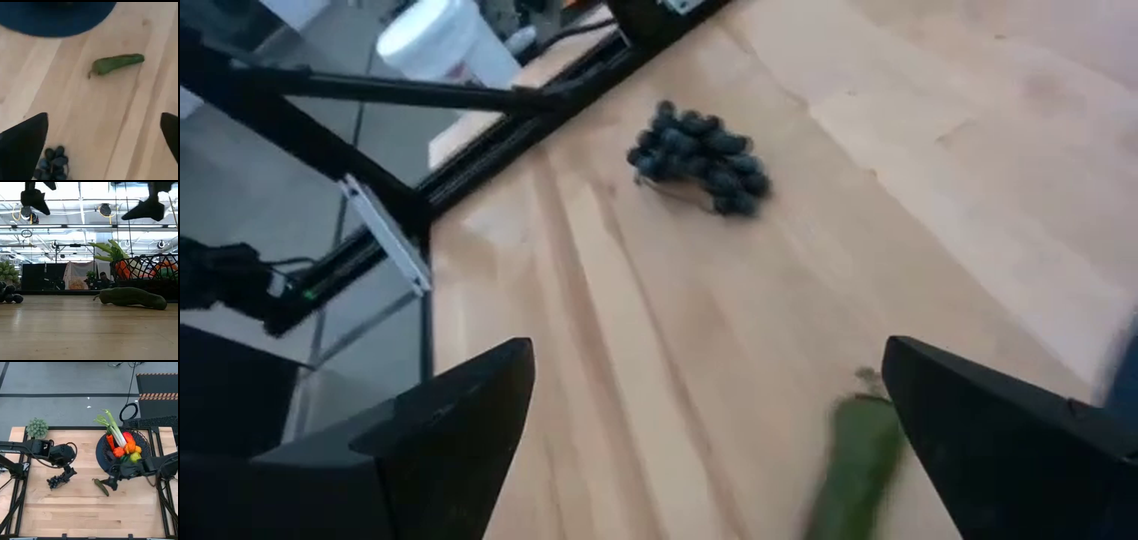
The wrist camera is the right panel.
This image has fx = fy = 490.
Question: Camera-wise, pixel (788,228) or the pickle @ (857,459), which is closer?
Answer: the pickle @ (857,459)

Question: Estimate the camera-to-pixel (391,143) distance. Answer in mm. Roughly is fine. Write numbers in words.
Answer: two thousand seven hundred eighty-three millimetres

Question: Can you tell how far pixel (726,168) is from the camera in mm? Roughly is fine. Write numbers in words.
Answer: three hundred seventy-six millimetres

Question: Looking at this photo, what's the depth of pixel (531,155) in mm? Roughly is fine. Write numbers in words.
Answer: five hundred seventy-two millimetres

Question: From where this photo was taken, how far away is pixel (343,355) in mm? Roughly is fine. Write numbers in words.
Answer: two thousand one hundred eleven millimetres

